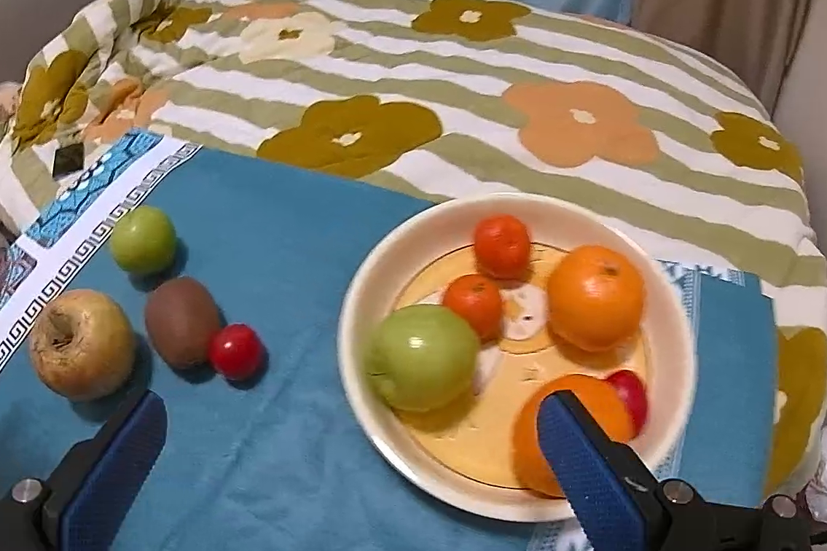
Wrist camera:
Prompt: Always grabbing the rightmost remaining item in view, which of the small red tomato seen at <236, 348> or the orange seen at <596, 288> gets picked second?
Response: The small red tomato.

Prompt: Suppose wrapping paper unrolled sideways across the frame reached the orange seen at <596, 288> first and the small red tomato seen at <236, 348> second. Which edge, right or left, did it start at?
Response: Right.

